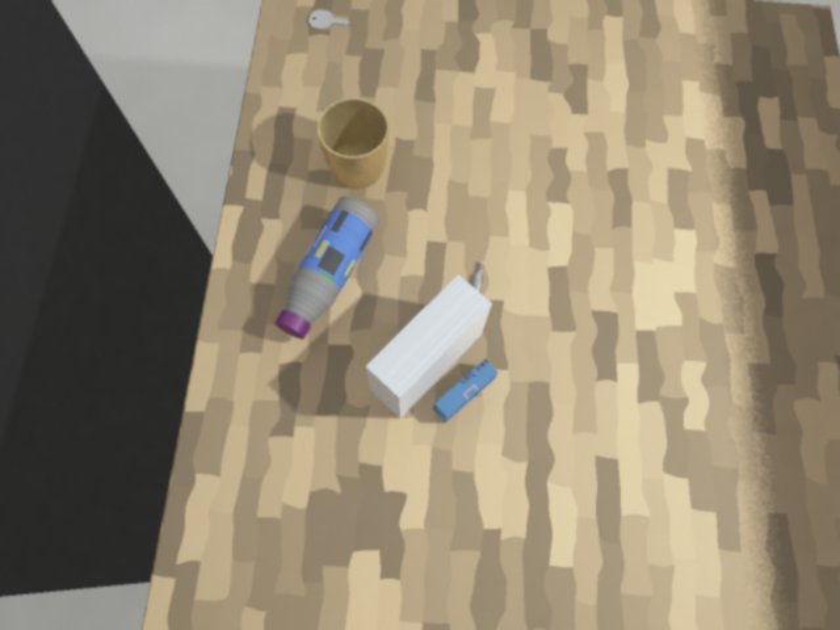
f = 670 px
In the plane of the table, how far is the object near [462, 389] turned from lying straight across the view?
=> Roughly 42 deg
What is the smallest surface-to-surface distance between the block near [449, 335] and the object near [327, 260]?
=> Roughly 7.2cm
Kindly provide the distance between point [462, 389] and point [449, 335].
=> Roughly 6.6cm
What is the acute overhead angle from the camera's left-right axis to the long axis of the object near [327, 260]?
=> Roughly 64 deg
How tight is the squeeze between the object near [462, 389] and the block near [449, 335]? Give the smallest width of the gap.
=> Roughly 1.5cm
